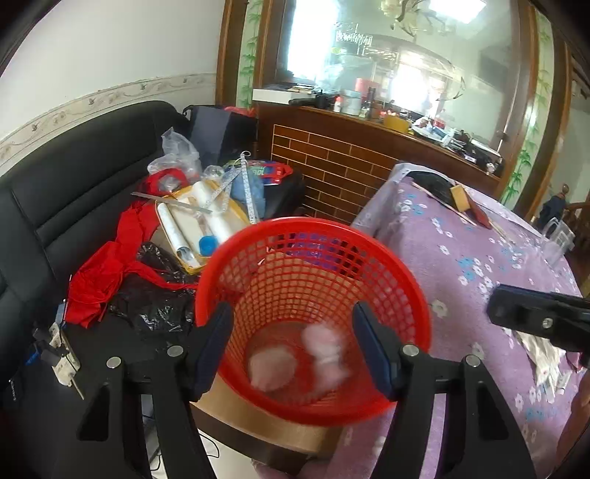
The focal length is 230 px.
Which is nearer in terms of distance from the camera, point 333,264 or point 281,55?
point 333,264

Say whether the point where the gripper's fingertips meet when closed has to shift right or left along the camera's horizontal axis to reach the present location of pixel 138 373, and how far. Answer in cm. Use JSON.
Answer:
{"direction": "left", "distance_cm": 5.3}

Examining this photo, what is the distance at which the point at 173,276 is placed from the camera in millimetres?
569

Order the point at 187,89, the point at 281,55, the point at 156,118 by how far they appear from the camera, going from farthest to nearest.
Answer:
the point at 187,89, the point at 281,55, the point at 156,118

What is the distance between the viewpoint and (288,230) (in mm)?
245

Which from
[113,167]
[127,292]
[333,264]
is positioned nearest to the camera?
[333,264]

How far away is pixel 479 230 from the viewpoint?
40.4 centimetres

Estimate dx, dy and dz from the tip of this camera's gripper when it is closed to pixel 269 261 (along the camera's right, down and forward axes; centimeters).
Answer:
(-2.6, -1.8, 12.2)

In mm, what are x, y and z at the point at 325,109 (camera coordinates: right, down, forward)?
(135, -585, 836)

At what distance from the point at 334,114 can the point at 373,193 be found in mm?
374

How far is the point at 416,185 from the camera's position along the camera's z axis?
48.5 centimetres

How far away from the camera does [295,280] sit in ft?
0.89

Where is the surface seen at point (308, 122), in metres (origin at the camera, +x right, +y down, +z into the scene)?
(0.065, -0.535, 0.880)

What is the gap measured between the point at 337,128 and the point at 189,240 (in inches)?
27.92

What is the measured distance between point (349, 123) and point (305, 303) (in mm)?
793

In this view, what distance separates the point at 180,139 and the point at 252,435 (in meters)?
0.91

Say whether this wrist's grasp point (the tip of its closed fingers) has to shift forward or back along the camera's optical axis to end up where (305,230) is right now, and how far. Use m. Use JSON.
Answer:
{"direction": "forward", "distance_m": 0.120}

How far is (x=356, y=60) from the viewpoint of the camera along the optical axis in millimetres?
775

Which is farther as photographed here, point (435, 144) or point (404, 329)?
point (435, 144)

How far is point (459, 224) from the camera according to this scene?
0.40 metres

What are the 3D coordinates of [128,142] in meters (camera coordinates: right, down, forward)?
(-0.642, -0.405, 0.641)

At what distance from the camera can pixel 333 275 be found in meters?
0.27

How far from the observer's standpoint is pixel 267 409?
110 millimetres

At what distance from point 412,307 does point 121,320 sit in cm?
63.4

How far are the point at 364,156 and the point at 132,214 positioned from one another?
92.0 cm

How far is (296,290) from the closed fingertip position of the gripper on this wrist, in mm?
149

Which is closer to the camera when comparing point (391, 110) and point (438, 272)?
point (438, 272)
